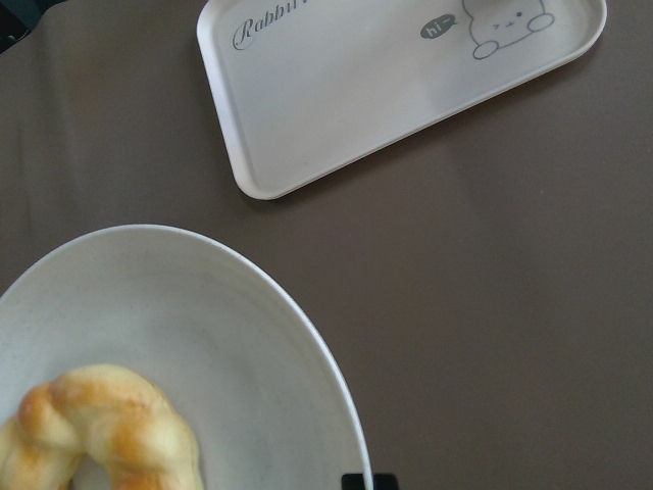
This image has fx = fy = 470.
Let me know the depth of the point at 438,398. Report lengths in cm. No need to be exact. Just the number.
33

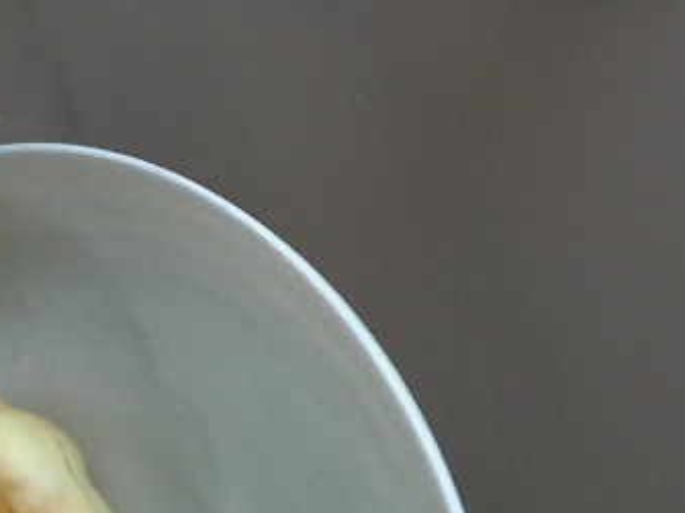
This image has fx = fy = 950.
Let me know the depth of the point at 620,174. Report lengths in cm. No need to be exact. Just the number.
37

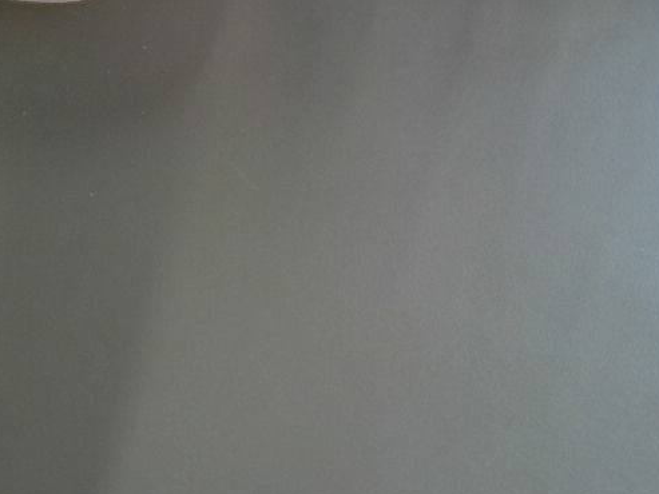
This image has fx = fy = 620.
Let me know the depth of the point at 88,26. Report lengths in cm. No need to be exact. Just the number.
34

